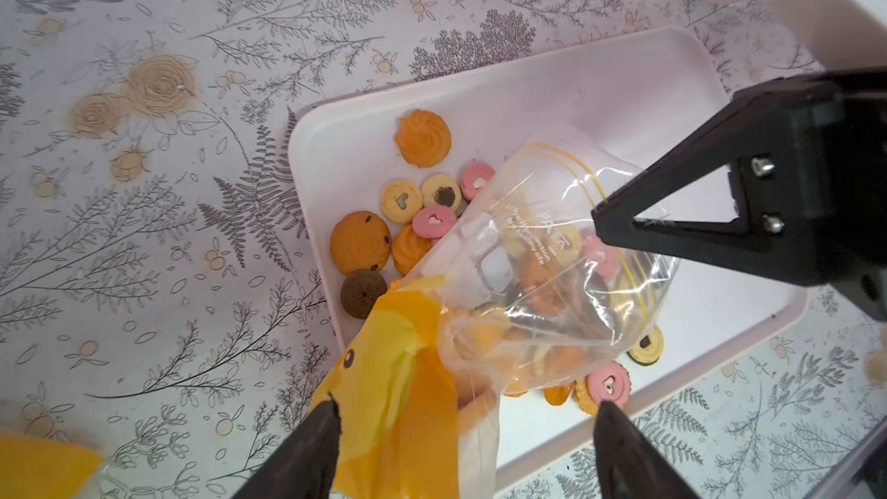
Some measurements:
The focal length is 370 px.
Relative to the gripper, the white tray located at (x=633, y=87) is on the right.
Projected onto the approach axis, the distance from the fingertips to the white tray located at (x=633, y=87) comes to 27.9 centimetres.
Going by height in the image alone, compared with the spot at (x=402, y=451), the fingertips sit higher.
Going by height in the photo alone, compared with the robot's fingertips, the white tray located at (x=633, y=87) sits higher.
